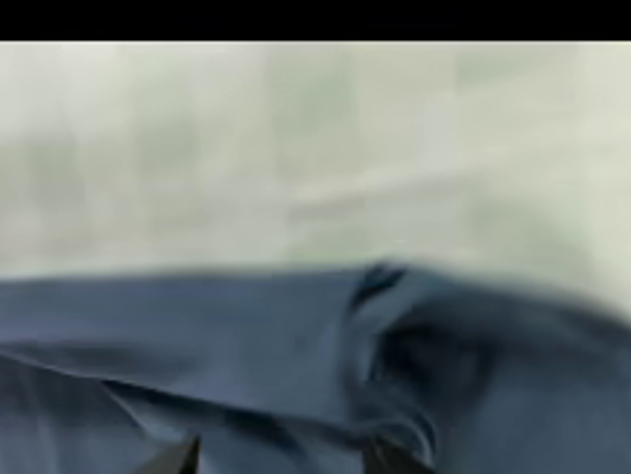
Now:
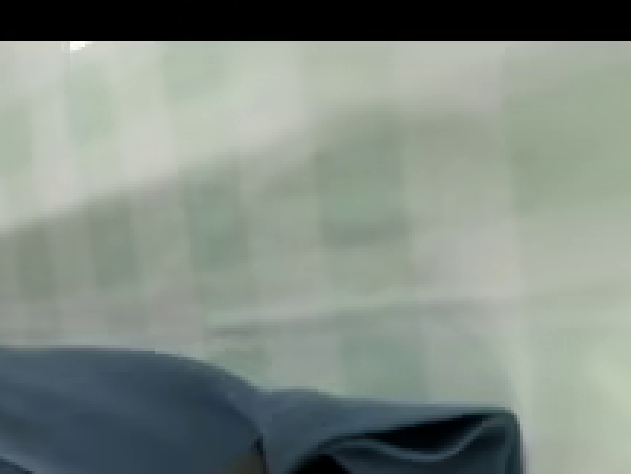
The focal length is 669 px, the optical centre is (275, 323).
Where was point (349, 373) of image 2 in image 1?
[485, 247]
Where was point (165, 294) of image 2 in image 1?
[242, 183]
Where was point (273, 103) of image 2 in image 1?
out of view
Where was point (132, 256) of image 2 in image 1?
[201, 143]
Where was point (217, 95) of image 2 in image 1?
out of view
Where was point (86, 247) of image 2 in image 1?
[138, 140]
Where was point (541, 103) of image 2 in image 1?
out of view
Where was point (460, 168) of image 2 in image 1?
out of view
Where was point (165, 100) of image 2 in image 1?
out of view
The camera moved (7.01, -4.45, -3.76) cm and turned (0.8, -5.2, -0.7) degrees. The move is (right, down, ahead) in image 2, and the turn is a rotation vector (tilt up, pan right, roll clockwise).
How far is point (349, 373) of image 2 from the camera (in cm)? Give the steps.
Match in image 1: (485, 247)
Lens distortion: small
With the camera's turn undone = (485, 247) rotated by (-0.8, 5.2, 0.7) degrees = (554, 257)
Shift in x = 554 − 349 = 205 px
Pixels from centre = 554 − 275 = 279 px
Depth = (focal length × move right − pixels from centre × move ahead) ÷ shift = (669 × 7.01 − 279 × (-3.76)) ÷ 205 = (4689.69 − (-1049.04)) ÷ 205 = 5738.73 ÷ 205 = 28.0 cm
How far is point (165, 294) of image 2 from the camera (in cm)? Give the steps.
Match in image 1: (242, 183)
Lens distortion: small
With the camera's turn undone = (242, 183) rotated by (-0.8, 5.2, 0.7) degrees = (304, 193)
Shift in x = 304 − 165 = 139 px
Pixels from centre = 304 − 275 = 29 px
Depth = (focal length × move right − pixels from centre × move ahead) ÷ shift = (669 × 7.01 − 29 × (-3.76)) ÷ 139 = (4689.69 − (-109.04)) ÷ 139 = 4798.73 ÷ 139 = 34.5 cm
